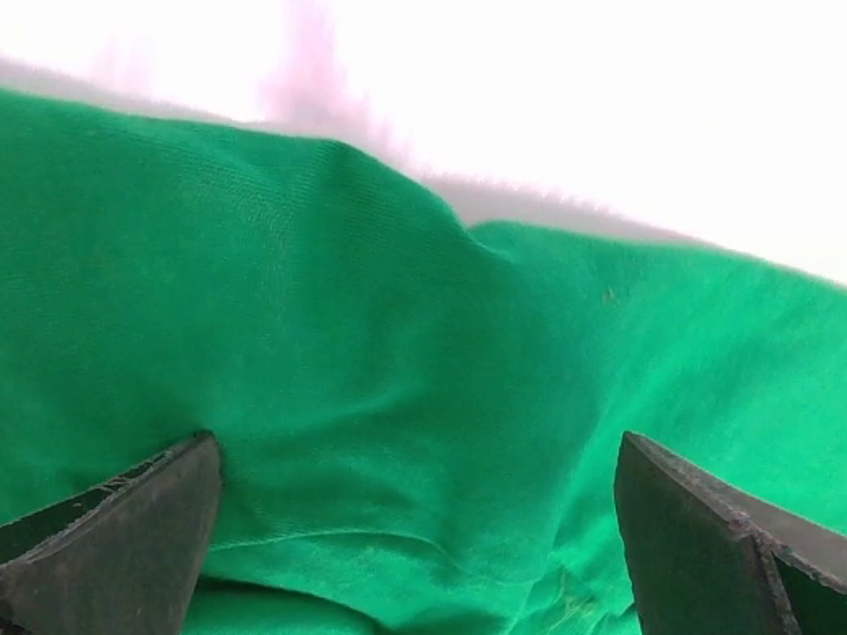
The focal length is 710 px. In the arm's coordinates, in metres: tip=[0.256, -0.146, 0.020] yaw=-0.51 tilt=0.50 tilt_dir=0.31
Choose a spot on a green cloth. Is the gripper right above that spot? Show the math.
Green cloth: at (41, 282)
Where the gripper would land: (398, 430)
Gap right in the picture ≈ -0.062 m
Gap up in the picture ≈ 0.042 m
Picture right, in the arm's axes = (cos(yaw), sin(yaw)) = (cos(-0.51), sin(-0.51)) = (0.873, -0.488)
Picture up, in the arm's axes = (-sin(yaw), cos(yaw)) = (0.488, 0.873)
Move = gap right × picture right + gap up × picture up = -0.062 × (0.873, -0.488) + 0.042 × (0.488, 0.873) = (-0.034, 0.067) m
Goal = tip + move = (0.256, -0.146) + (-0.034, 0.067) = (0.222, -0.079) m
Distance to move = √((-0.034)² + 0.067²) = 0.075 m
Lined up (within 0.02 m)? 0.075 ≥ 0.02, so no
